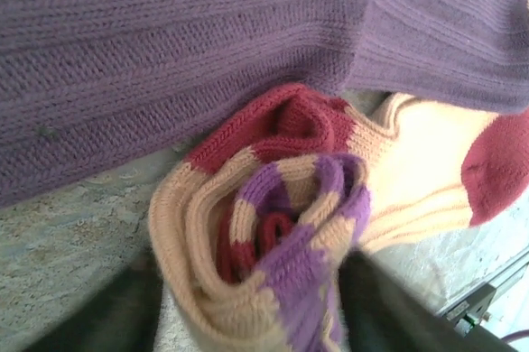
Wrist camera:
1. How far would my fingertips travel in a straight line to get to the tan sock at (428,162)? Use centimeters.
10.6
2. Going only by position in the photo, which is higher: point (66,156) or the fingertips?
point (66,156)
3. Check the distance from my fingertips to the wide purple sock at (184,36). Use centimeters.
6.0
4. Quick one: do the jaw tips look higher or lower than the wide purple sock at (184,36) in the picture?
lower
